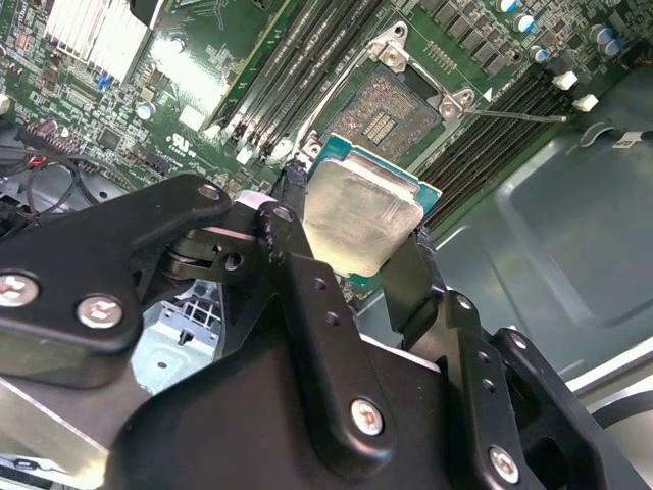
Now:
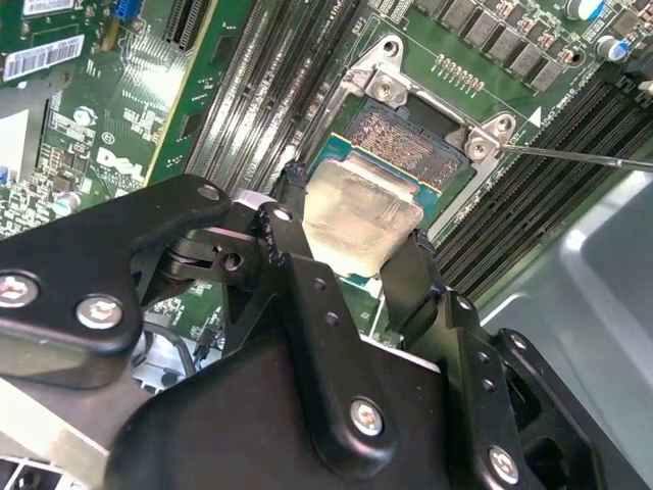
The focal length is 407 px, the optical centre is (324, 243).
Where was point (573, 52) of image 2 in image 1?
[515, 53]
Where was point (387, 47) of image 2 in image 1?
[397, 30]
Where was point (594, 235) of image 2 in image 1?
[520, 187]
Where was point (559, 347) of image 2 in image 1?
[486, 255]
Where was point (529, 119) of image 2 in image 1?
[483, 95]
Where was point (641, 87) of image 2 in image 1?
[553, 81]
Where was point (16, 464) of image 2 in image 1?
hidden
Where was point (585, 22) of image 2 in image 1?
[522, 34]
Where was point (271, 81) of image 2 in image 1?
[316, 41]
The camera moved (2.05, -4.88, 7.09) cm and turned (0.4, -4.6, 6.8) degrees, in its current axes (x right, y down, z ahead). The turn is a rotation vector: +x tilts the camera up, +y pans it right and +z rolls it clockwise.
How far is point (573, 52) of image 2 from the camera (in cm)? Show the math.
Same point in image 1: (515, 53)
Lens distortion: small
Without the rotation = (515, 53) rotated by (-0.4, 4.6, -6.8) degrees = (531, 25)
Parallax in x = 531 − 573 = -42 px
Pixels from centre = 531 − 324 = 207 px
Depth = (focal length × move right − pixels from centre × move ahead) ÷ parallax = (407 × 2.05 − 207 × 7.09) ÷ (-42) = (834.35 − 1467.63) ÷ (-42) = -633.28 ÷ (-42) = 15.1 cm
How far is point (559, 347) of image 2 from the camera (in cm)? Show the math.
Same point in image 1: (486, 255)
Lens distortion: small
Without the rotation = (486, 255) rotated by (-0.4, 4.6, -6.8) degrees = (526, 236)
Parallax in y = 236 − 347 = -111 px
Pixels from centre = 236 − 243 = -7 px
Depth = (focal length × move down − pixels from centre × move ahead) ÷ parallax = (407 × (-4.88) − (-7) × 7.09) ÷ (-111) = (-1986.16 − (-49.63)) ÷ (-111) = -1936.53 ÷ (-111) = 17.4 cm
